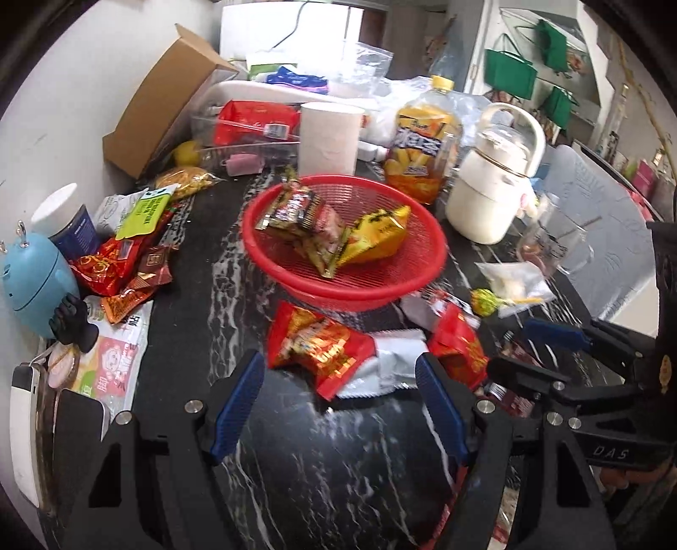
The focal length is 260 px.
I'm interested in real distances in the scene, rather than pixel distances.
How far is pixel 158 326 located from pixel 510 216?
413 mm

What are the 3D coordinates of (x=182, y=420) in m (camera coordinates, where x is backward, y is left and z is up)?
(-0.064, 0.049, -0.042)

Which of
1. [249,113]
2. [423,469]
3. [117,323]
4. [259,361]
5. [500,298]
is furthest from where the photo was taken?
[249,113]

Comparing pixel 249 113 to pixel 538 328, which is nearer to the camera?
pixel 538 328

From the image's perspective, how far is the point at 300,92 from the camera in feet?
1.021

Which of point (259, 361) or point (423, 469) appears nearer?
point (259, 361)

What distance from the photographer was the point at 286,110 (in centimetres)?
36.3

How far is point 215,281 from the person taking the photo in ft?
0.755

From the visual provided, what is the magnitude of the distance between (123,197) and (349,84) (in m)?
0.553

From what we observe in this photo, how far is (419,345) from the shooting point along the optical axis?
0.567 feet

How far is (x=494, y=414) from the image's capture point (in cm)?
6.6

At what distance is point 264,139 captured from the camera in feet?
1.193

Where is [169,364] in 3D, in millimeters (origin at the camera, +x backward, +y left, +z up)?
(-169, 133, -62)

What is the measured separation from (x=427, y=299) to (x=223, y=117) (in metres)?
0.423

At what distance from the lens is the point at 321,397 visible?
0.174m

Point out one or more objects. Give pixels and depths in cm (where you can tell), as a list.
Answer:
- cardboard box (157, 110): 24.6 cm
- yellow packet (377, 237): 23.4 cm
- paper roll (328, 136): 26.4 cm
- iced-tea bottle (423, 152): 31.0 cm
- white packet (394, 364): 16.5 cm
- red mesh basket (423, 271)

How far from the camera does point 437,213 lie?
14.13 inches

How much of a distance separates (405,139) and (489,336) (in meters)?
0.276
